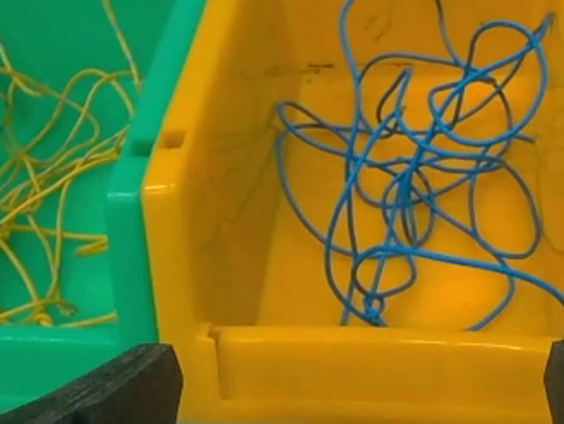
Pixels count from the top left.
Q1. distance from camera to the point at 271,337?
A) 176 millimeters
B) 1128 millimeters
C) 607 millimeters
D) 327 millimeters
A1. A) 176 millimeters

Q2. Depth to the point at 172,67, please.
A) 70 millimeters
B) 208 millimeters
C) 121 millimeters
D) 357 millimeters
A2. B) 208 millimeters

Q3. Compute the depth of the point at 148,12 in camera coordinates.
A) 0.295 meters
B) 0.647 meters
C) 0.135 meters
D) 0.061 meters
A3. A) 0.295 meters

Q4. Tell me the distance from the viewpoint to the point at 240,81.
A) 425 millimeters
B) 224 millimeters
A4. B) 224 millimeters

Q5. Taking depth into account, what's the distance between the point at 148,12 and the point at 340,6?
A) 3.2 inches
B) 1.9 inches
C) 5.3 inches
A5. A) 3.2 inches

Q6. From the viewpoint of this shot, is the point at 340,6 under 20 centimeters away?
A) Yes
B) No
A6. B) No

